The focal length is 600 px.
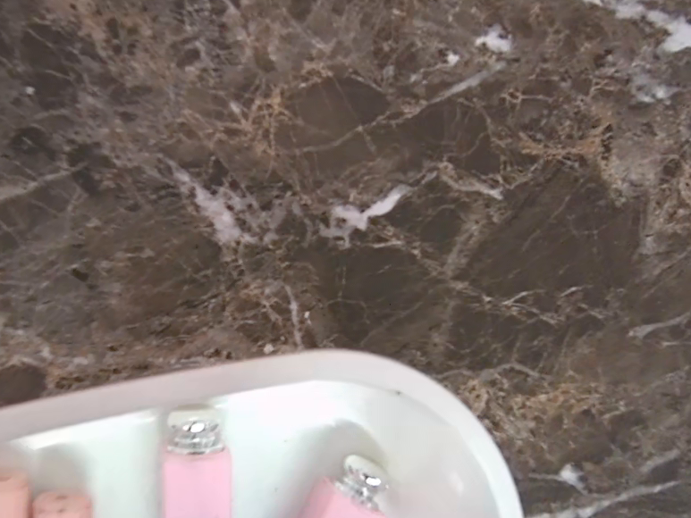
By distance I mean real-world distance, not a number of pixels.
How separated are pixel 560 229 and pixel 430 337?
0.060 meters

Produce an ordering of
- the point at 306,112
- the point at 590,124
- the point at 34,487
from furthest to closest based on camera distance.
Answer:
the point at 590,124
the point at 306,112
the point at 34,487

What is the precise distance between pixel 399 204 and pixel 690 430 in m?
0.143

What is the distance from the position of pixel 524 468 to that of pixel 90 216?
0.168 meters

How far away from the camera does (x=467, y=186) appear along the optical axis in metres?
0.217

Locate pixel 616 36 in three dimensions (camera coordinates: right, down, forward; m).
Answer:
(0.092, -0.070, 0.238)

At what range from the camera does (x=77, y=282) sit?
0.173 metres

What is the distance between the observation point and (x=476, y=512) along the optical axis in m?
0.148

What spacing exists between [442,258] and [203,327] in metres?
0.084

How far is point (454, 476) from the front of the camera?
0.495 feet

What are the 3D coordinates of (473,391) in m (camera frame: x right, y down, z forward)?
(0.043, 0.045, 0.213)

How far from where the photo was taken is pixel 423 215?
0.692 ft

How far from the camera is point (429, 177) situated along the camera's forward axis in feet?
0.696

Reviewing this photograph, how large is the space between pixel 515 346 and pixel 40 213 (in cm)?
16.2

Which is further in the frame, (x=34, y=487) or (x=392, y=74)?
(x=392, y=74)

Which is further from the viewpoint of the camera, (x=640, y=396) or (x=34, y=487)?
(x=640, y=396)

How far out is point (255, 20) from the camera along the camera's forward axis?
196mm

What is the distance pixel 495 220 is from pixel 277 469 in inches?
4.29

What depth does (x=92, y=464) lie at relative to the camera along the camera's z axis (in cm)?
16.7

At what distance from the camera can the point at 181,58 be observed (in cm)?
18.8

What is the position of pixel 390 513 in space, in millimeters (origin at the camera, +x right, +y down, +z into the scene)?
(14, 78, 189)

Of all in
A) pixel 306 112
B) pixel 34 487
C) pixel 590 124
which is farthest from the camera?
pixel 590 124
